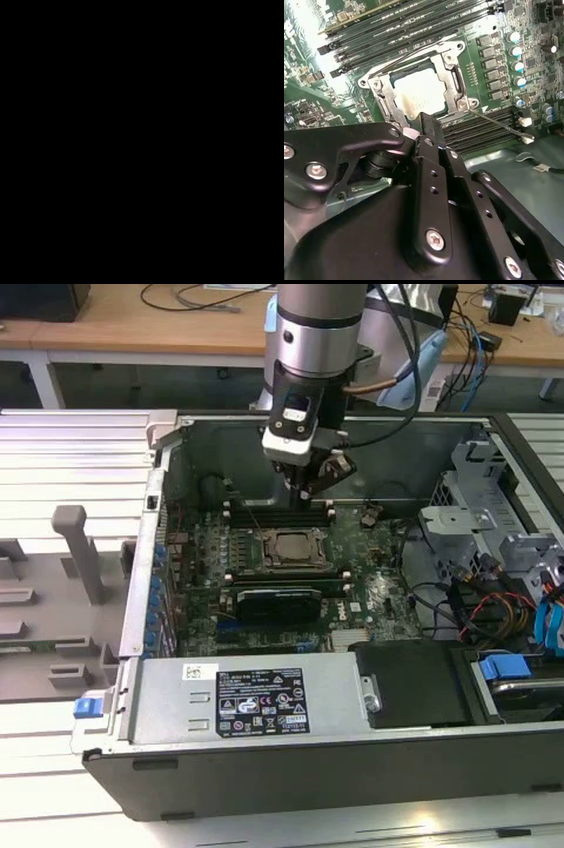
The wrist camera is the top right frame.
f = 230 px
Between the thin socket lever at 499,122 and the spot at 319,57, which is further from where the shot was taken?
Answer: The thin socket lever at 499,122.
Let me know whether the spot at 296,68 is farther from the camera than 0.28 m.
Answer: No.
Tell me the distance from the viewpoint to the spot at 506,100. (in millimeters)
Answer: 236 mm.
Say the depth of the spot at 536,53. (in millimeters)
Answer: 216 mm.
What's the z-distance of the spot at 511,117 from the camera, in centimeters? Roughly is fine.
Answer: 24 cm.
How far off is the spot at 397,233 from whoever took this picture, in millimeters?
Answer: 67 mm.
